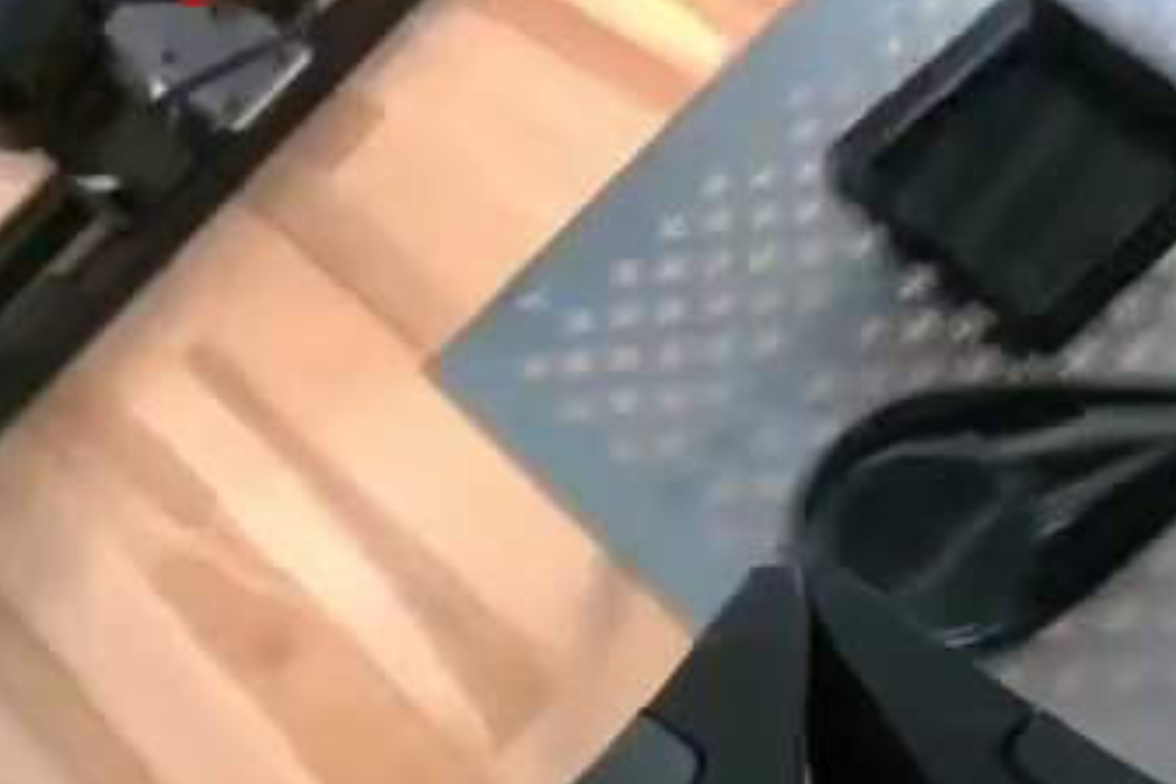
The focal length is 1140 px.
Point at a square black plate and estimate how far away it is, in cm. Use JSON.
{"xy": [1037, 162], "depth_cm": 24.1}
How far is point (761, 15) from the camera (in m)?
0.490
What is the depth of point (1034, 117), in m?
0.245
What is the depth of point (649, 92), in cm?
49.0
